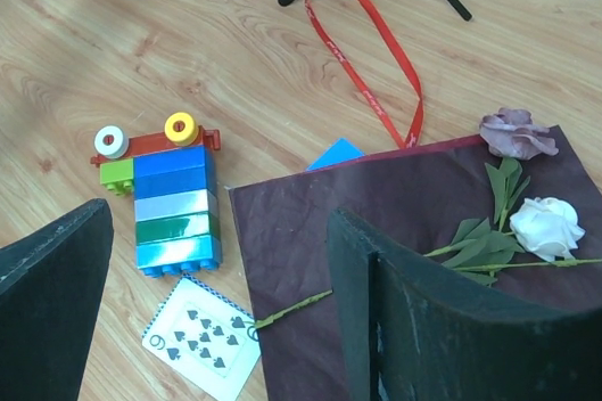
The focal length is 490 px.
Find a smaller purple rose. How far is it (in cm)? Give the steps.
Location: (517, 139)
Edge pixels: (479, 131), (549, 137)
Size in pixels = √((549 − 479)² + (137 − 131)²) = 70 px
Actual size ≈ 5.3 cm
Depth = focal length × actual size ÷ size in pixels = 490 × 5.3 ÷ 70 = 37.1 cm
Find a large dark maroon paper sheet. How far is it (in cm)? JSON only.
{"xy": [417, 189], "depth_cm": 38.4}
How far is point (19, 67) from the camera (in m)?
0.582
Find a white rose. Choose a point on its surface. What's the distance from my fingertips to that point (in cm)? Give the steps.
Where the fingertips would meet: at (216, 212), depth ≈ 14.9 cm
White rose: at (544, 227), depth ≈ 33.1 cm
Forward = object depth − fingertip depth = 33.1 − 14.9 = 18.2 cm
Right of the fingertips ≈ 21.7 cm
Down from the fingertips ≈ 3.3 cm
Total distance = √(forward² + right² + down²) = √(18.2² + 21.7² + 3.3²) = 28.5 cm
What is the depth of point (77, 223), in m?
0.121
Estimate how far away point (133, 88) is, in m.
0.525
